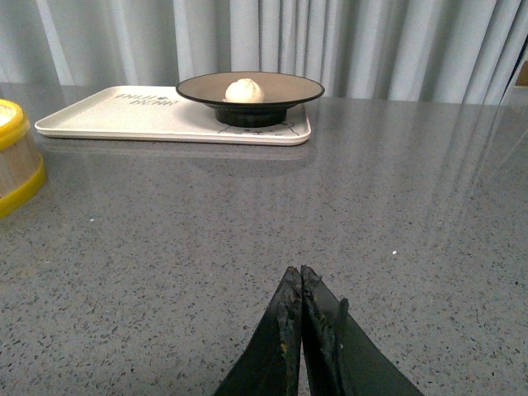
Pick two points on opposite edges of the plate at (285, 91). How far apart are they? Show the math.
Physical size ≈ 16.9 cm
Edges: (189, 99), (313, 99)
Apparent size = 313 − 189 = 124 px
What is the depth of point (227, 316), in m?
0.197
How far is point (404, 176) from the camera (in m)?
0.370
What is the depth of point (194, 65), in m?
0.678
